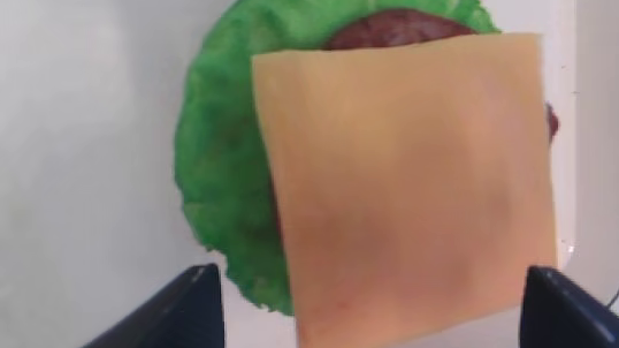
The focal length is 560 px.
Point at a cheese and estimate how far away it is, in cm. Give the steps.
Location: (407, 151)
Edge pixels: (393, 49), (439, 329)
Apparent span = sqrt((439 - 393)**2 + (329 - 49)**2) = 284 px
Actual span ~ 8.3 cm
Distance = focal length * actual span / apparent span = 560 * 8.3 / 284 = 16.4 cm
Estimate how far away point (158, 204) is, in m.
0.181
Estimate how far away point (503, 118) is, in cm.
16.8
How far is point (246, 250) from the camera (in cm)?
17.3
